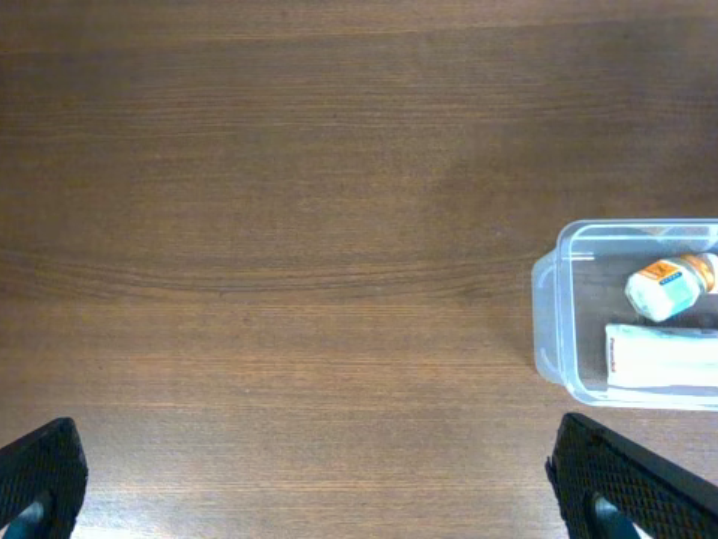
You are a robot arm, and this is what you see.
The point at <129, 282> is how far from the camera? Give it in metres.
approximately 0.468 metres

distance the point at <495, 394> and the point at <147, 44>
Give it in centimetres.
approximately 50.7 centimetres

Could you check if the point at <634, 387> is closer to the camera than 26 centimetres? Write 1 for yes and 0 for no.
0

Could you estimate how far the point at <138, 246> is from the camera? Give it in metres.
approximately 0.474 metres

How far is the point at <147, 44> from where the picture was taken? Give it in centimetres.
approximately 51.1 centimetres

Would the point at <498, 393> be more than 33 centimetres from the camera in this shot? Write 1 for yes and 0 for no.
1

